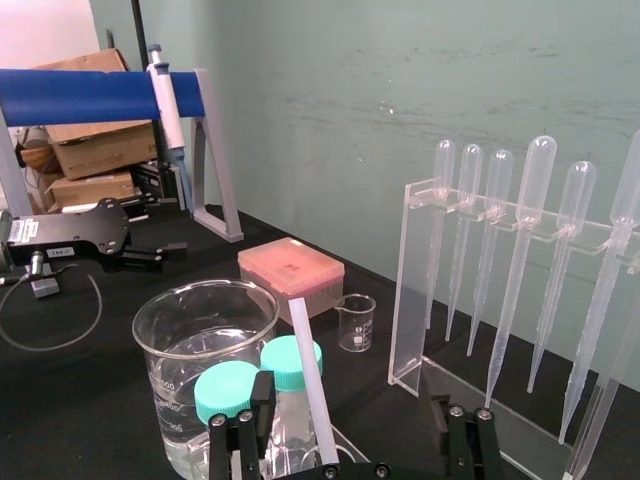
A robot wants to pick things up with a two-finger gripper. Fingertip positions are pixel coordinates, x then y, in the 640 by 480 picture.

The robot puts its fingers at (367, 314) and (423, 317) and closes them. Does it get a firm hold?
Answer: No

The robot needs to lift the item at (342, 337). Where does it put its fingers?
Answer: [[325, 325], [383, 328]]

